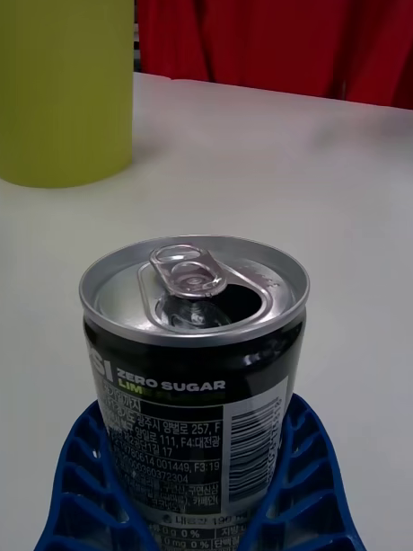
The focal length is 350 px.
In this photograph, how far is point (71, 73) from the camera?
298 millimetres

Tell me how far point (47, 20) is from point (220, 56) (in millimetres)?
589

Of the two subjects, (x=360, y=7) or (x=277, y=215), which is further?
(x=360, y=7)

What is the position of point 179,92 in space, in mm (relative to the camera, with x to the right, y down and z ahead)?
(-54, -363, 699)

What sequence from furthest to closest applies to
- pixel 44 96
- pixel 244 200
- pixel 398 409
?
pixel 244 200, pixel 44 96, pixel 398 409

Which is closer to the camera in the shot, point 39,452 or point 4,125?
point 39,452

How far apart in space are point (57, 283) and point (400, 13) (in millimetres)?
736

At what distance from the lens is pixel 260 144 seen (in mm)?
489

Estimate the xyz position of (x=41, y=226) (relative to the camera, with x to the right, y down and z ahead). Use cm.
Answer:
(-14.2, -4.2, 30.2)

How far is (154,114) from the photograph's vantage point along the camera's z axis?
1.876 ft

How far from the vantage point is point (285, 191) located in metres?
0.378

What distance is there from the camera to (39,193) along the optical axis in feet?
1.139

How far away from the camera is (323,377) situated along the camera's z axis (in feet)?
0.650

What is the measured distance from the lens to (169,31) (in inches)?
31.00

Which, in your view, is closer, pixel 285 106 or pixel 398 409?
pixel 398 409

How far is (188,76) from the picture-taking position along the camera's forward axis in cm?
80.9

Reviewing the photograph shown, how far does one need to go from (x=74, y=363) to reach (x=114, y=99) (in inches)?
10.42

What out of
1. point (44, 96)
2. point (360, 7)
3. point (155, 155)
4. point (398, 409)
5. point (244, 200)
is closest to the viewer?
point (398, 409)

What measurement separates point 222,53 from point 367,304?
2.356 feet

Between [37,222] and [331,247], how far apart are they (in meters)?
0.255

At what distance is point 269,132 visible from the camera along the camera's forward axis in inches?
20.85

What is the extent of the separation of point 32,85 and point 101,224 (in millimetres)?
126

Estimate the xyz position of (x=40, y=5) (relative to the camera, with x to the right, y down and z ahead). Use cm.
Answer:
(-12.2, -19.9, 25.9)
